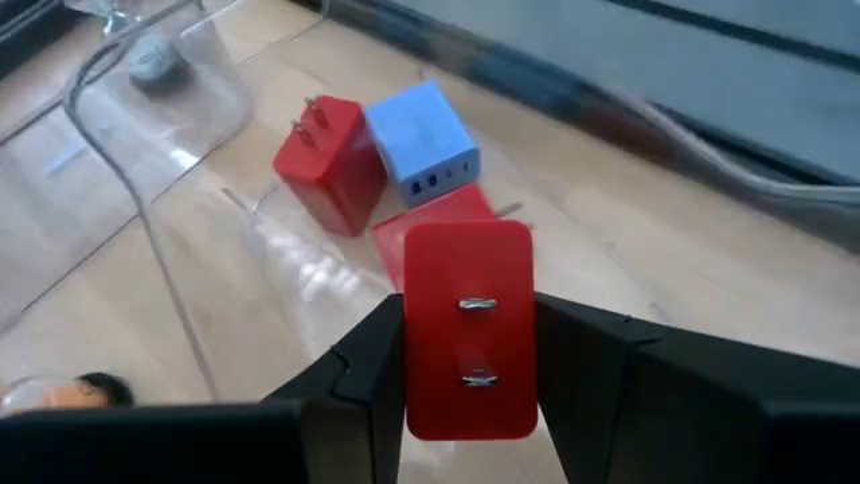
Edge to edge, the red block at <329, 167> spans 55 mm.
